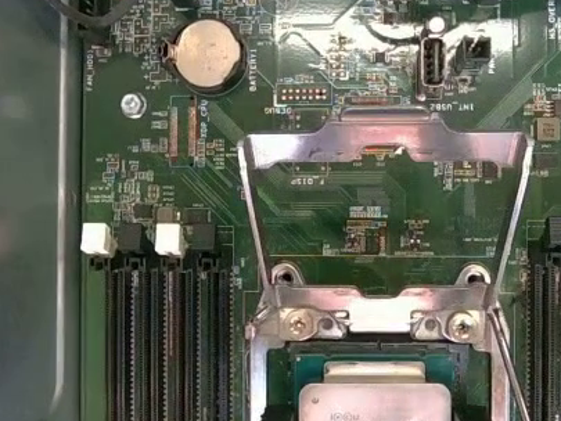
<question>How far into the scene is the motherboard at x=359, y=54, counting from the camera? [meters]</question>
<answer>0.162 meters</answer>
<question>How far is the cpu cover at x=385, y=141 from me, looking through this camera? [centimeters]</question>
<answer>15.6 centimeters</answer>
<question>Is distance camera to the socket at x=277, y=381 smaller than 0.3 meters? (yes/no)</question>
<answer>Yes</answer>
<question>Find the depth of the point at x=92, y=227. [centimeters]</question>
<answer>15.4 centimeters</answer>
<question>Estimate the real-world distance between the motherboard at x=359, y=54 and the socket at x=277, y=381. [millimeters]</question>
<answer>99 millimeters</answer>
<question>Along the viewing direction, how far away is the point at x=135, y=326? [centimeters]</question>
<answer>16.8 centimeters</answer>
